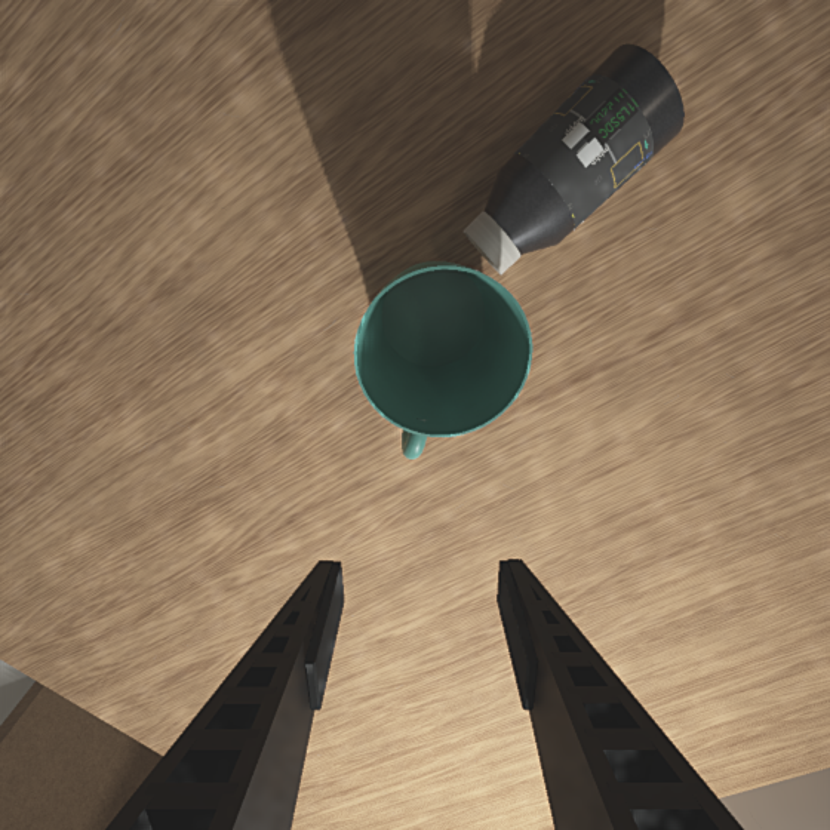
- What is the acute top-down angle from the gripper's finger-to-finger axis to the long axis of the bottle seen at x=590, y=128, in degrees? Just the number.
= 43
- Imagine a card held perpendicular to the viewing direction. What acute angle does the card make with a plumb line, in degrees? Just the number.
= 64
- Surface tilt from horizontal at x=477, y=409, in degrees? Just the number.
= 86
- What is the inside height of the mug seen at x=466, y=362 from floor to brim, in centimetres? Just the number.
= 7.8
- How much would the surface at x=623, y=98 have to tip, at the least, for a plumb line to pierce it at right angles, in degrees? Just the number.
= 23
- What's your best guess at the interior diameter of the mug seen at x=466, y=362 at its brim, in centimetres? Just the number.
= 7.5
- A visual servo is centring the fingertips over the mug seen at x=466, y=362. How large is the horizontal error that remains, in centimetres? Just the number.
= 4.0
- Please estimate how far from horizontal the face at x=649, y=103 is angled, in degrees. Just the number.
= 1
